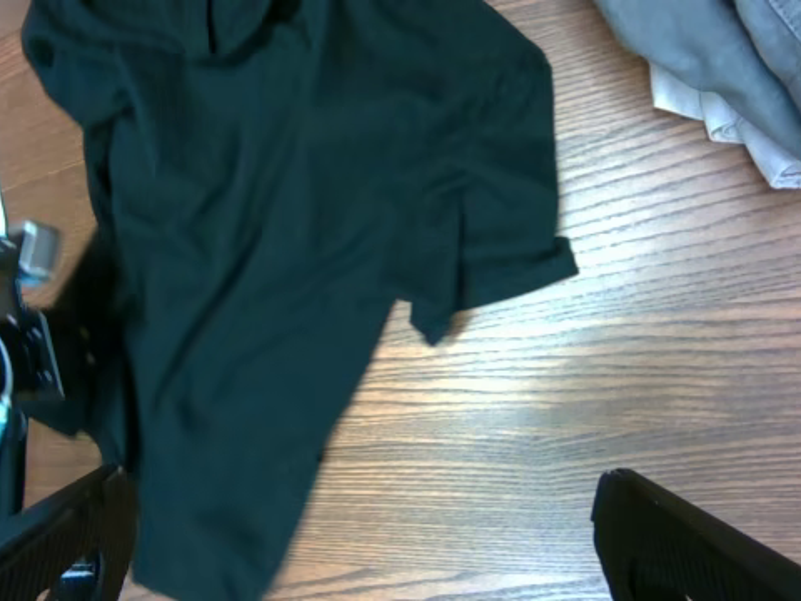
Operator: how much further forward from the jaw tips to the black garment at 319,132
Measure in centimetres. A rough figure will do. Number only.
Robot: 36
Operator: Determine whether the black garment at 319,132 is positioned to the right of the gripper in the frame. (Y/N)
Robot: N
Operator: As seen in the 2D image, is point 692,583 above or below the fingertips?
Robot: below
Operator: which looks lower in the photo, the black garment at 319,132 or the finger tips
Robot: the finger tips
